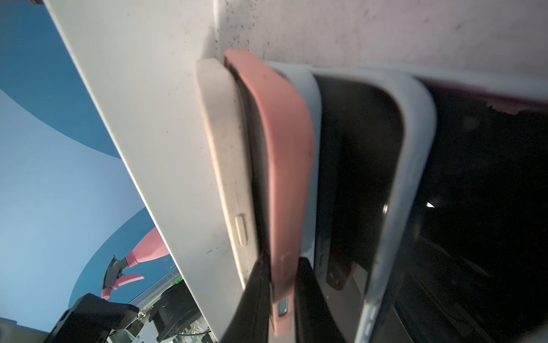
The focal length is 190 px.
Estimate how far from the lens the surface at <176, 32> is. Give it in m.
0.094 metres
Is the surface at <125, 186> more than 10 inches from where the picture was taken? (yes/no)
Yes
